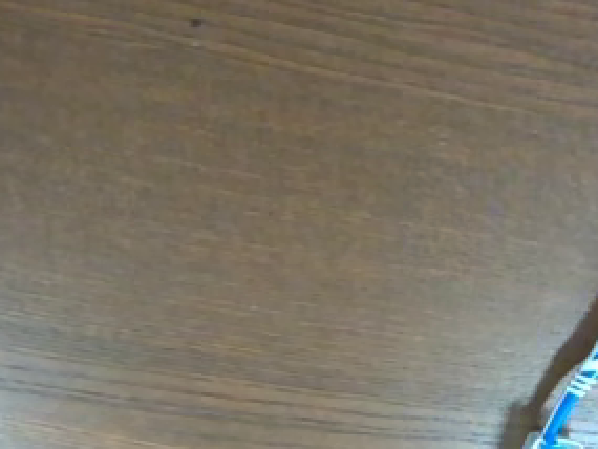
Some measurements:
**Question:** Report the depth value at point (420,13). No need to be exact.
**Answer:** Roughly 27 cm.

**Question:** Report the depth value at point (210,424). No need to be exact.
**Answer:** Roughly 31 cm.

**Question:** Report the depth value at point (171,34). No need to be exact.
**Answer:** Roughly 28 cm.

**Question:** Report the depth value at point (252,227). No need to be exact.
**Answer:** Roughly 29 cm.

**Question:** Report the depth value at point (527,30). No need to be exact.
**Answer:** Roughly 28 cm.

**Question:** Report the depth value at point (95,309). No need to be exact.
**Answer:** Roughly 30 cm.

